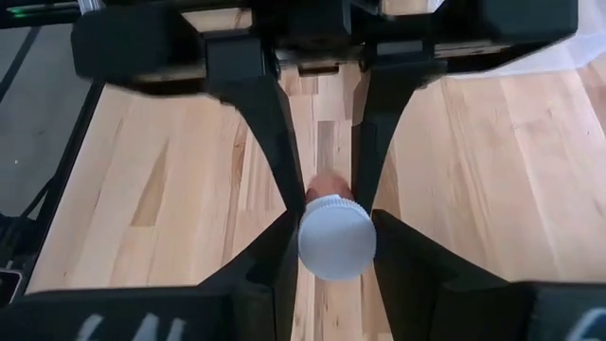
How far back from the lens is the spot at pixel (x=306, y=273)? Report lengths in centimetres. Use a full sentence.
From the lens, the spot at pixel (x=306, y=273) is about 29.9 centimetres away.
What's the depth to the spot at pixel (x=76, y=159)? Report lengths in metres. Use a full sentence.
The camera sees the spot at pixel (x=76, y=159) at a depth of 0.386 metres.
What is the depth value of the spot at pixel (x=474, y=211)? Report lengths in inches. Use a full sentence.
Relative to the camera, the spot at pixel (x=474, y=211) sits at a depth of 12.0 inches.
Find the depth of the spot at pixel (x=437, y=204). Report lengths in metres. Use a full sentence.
The spot at pixel (x=437, y=204) lies at roughly 0.312 metres from the camera.
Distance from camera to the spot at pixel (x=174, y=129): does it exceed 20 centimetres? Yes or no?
yes
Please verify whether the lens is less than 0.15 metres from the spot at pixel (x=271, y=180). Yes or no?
no
